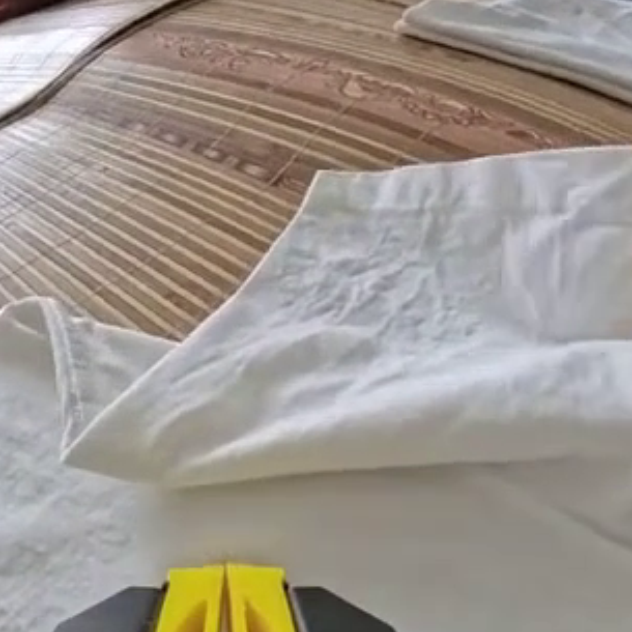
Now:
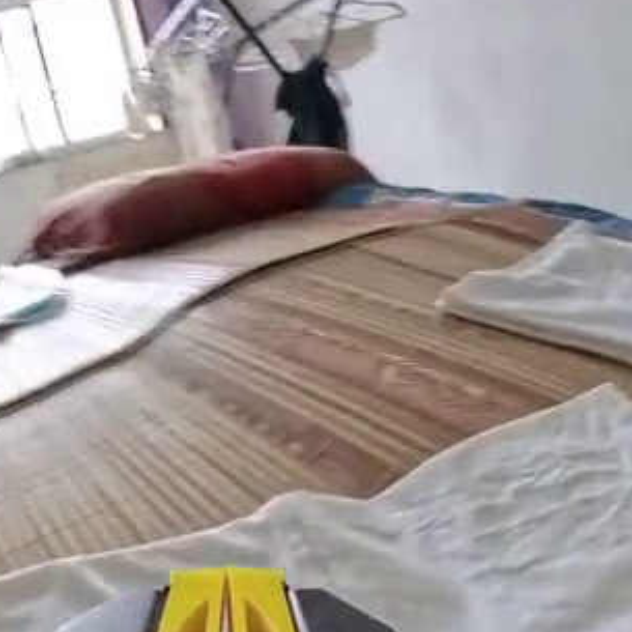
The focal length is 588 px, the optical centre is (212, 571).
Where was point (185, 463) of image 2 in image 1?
[125, 198]
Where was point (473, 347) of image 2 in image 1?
[443, 66]
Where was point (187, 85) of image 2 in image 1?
out of view
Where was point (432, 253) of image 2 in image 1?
out of view
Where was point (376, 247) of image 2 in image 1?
out of view
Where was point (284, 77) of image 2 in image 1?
out of view
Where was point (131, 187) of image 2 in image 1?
out of view
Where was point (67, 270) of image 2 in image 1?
out of view
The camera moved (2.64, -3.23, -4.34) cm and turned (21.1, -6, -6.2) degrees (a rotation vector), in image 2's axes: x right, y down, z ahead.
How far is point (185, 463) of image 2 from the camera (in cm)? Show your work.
Same point in image 1: (125, 198)
Lens distortion: too large to triangulate
Estimated depth ≈ 53.8 cm
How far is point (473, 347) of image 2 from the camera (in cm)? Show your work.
Same point in image 1: (443, 66)
Lens distortion: too large to triangulate
Estimated depth ≈ 52.0 cm
